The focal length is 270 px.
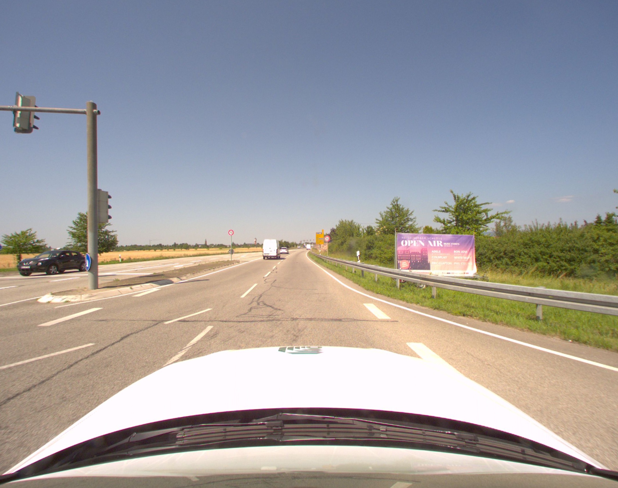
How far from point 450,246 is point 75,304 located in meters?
13.2

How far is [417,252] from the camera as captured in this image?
11422mm

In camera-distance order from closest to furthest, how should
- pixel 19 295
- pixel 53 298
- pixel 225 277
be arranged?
1. pixel 53 298
2. pixel 19 295
3. pixel 225 277

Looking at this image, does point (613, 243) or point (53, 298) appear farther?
point (613, 243)

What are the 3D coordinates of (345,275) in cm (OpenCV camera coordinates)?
(188, 165, 1433)

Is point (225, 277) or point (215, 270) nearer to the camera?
point (225, 277)

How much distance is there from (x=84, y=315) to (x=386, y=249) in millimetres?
22762

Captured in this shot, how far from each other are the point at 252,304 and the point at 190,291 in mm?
3259

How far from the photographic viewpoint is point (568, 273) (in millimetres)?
14169

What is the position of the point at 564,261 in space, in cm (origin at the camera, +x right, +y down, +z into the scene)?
(1287, 90, 1421)

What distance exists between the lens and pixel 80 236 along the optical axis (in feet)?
119

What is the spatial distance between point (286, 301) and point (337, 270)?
10.6m

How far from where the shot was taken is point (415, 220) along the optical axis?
1092 inches

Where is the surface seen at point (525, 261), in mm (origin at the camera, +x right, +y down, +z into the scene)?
(11919, 950, 15409)

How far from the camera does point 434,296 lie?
26.3 ft

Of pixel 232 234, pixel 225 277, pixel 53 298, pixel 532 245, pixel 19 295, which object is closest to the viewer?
pixel 53 298

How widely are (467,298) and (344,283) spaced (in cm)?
460

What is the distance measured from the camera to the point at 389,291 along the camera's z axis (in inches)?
338

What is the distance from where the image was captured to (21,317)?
19.0 ft

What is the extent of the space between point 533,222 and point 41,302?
2363cm

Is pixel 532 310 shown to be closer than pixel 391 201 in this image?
Yes

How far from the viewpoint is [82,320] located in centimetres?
555

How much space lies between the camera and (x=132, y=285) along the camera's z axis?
31.8ft
